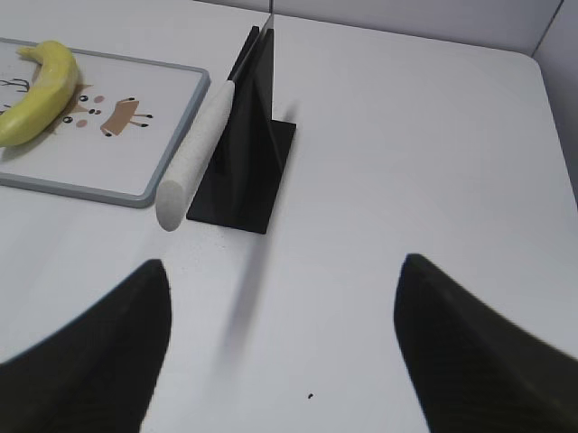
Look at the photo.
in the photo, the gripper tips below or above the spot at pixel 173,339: Above.
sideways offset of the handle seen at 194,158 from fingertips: 5.3 cm to the left.
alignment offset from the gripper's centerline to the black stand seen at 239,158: 3.5 cm to the left, then 5.2 cm down.
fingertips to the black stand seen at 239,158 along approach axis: 26.3 cm.
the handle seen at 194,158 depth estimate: 26.8 cm.
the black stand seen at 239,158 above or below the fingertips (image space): Above.
